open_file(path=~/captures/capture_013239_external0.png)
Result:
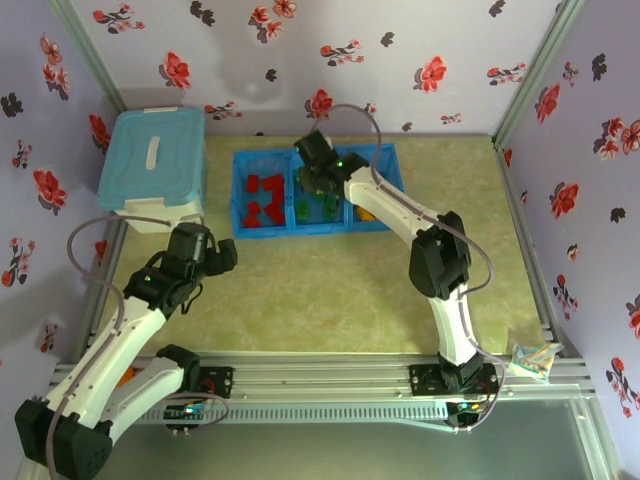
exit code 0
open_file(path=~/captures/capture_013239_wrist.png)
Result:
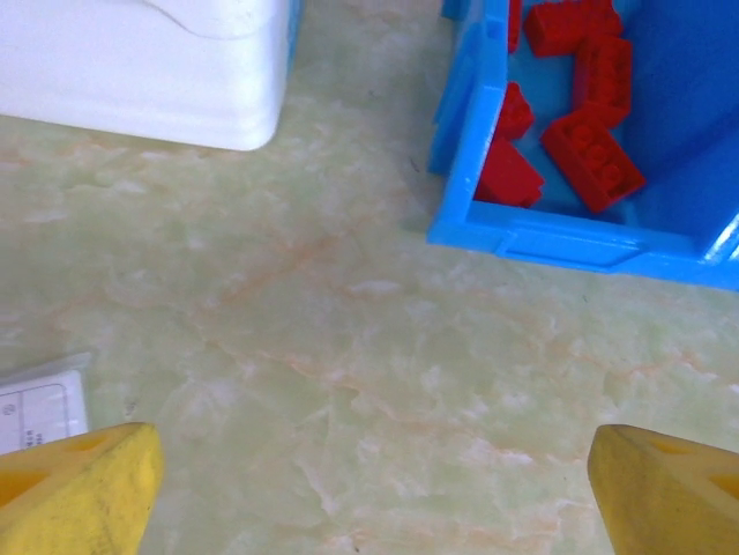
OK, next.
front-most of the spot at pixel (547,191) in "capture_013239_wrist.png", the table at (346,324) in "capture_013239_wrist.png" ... the table at (346,324) in "capture_013239_wrist.png"
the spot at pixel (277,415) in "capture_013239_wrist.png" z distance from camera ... 9.5 in
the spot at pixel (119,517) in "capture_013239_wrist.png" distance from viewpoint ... 3.1 in
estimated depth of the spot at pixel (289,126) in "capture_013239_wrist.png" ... 11.7 in
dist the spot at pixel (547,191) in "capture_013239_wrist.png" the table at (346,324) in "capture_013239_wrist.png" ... 6.4 in
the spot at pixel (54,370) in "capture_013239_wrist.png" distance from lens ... 9.3 in
